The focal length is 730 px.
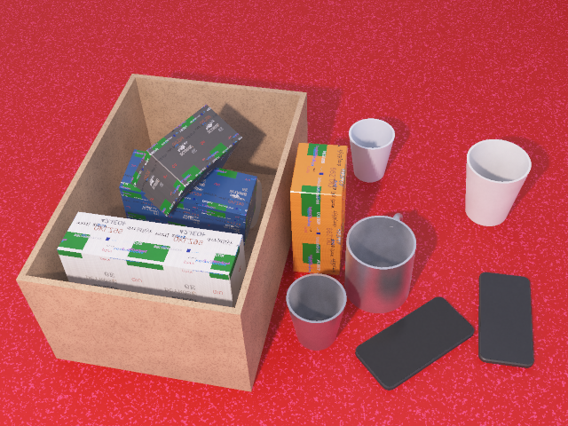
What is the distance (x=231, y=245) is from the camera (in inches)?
33.45

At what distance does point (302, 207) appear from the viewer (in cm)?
92.7

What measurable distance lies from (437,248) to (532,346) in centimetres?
19.7

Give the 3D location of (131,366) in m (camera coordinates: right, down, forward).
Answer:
(-0.192, 0.193, 0.924)

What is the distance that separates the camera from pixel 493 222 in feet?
3.494

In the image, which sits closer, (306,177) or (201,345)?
(201,345)

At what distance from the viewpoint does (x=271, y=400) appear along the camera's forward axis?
0.899m

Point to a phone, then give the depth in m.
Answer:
(414, 343), 0.936 m

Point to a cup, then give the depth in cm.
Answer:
[367, 158], 109.4 cm

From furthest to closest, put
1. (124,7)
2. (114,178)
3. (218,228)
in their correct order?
(124,7)
(114,178)
(218,228)

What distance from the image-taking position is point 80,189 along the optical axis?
36.87 inches

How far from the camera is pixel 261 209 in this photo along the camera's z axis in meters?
1.109

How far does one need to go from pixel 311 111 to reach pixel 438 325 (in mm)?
473

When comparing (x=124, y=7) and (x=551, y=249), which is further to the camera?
(x=124, y=7)

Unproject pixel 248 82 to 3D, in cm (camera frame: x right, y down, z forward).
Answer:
(-6.5, -23.7, 132.1)

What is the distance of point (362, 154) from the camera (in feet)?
3.582

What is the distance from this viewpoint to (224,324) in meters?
0.803

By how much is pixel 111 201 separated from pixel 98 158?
8.5 centimetres

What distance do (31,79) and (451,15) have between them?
813 mm

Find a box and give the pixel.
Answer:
(319, 208)
